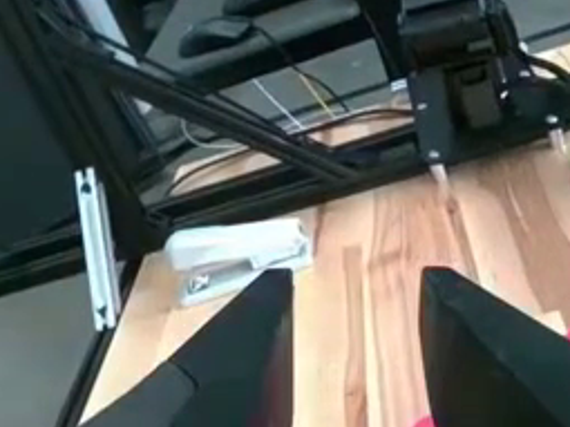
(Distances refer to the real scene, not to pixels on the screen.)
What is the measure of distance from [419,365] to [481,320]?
1.297 ft

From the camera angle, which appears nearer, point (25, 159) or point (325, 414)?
point (325, 414)

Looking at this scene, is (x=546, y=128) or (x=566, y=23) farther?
(x=566, y=23)

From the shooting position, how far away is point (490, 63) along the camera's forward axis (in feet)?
2.04

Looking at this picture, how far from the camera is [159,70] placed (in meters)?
0.68

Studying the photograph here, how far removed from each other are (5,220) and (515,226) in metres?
2.66

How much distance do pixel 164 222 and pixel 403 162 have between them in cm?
24.0

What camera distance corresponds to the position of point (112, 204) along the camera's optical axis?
27.52 inches

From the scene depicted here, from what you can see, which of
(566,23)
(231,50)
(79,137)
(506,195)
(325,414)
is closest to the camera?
(325,414)

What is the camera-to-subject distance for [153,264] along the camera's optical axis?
70.1cm

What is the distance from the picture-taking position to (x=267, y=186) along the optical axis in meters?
0.71

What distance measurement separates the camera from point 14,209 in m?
2.90

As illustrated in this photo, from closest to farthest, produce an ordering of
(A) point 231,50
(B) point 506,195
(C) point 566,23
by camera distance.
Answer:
(B) point 506,195 → (A) point 231,50 → (C) point 566,23

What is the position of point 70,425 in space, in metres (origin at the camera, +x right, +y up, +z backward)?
(-0.159, -0.157, -0.548)

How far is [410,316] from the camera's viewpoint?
50.7 centimetres

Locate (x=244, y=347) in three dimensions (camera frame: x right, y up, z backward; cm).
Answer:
(-0.4, -1.4, -7.7)

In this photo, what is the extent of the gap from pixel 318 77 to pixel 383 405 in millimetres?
637

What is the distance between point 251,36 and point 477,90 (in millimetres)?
443

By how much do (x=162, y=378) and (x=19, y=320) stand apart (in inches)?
28.35

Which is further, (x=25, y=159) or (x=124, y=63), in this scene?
(x=25, y=159)

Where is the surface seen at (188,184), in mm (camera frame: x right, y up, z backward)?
(-107, 33, -813)

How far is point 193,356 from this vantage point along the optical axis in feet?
0.25

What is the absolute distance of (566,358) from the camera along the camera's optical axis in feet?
0.25
